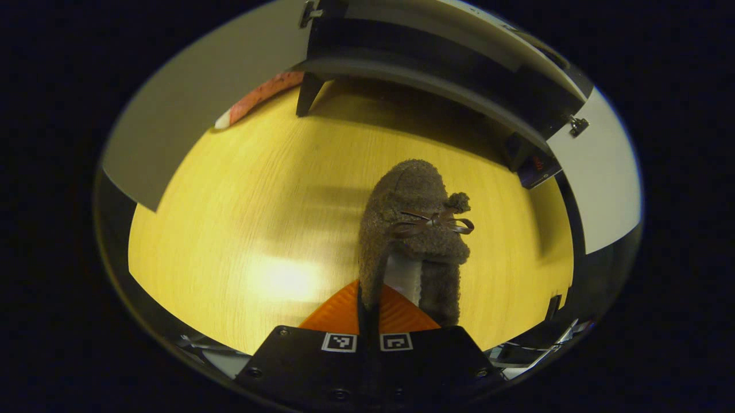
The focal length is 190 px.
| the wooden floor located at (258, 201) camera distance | 20.2 cm. |
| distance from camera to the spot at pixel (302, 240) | 19.3 cm. |
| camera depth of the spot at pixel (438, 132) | 31.5 cm. |
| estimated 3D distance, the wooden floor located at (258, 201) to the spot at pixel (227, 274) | 11.2 cm. |
